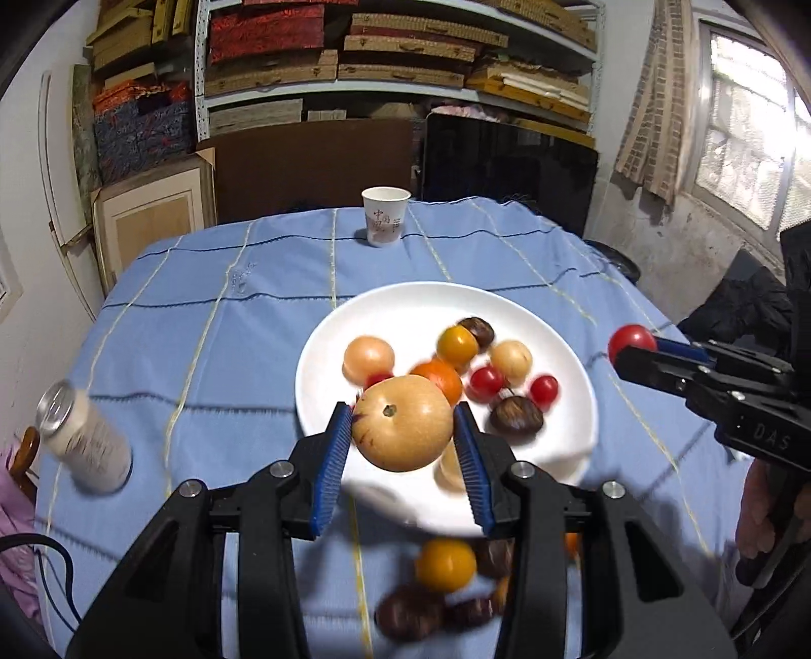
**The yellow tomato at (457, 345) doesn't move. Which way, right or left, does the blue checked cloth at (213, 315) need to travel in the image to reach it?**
right

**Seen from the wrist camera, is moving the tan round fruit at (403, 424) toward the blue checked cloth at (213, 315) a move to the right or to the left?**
left

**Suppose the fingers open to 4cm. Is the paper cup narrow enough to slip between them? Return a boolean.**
False

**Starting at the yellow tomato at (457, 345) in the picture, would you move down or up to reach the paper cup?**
up

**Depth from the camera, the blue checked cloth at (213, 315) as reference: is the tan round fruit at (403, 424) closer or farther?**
closer

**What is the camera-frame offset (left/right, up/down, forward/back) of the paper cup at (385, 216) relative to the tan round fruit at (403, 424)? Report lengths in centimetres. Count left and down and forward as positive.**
[2, -21, 33]

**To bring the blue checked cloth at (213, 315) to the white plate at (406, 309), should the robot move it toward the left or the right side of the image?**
right

